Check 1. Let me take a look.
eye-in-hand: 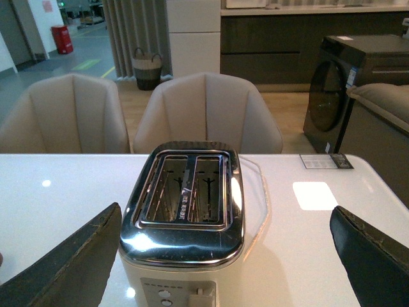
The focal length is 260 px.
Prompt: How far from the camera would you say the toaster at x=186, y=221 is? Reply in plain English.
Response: Estimated at 308 millimeters.

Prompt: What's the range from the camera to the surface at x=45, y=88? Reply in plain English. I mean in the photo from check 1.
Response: Roughly 928 millimeters from the viewpoint.

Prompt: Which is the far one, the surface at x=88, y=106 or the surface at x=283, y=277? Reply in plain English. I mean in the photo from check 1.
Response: The surface at x=88, y=106, it's more distant.

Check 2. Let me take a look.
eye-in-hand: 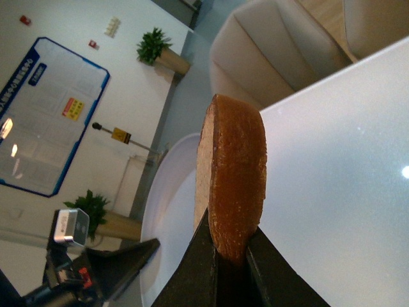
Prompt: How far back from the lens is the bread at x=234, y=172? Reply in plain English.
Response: Roughly 80 millimeters.

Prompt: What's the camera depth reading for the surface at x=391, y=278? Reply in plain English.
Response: 345 millimeters, roughly.

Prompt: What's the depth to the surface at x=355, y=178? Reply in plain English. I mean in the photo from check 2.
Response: It's 437 millimeters away.

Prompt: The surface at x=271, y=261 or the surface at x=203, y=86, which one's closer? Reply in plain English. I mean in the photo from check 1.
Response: the surface at x=271, y=261

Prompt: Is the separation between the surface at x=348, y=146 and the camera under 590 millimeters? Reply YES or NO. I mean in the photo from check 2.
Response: YES

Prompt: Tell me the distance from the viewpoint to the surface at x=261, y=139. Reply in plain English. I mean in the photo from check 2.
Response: The camera is 88 millimeters from the surface at x=261, y=139.

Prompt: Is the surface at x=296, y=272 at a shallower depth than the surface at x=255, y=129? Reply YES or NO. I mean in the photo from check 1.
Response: YES

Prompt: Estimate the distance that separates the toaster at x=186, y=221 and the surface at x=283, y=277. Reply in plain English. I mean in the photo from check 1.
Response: It comes to 254 millimeters.

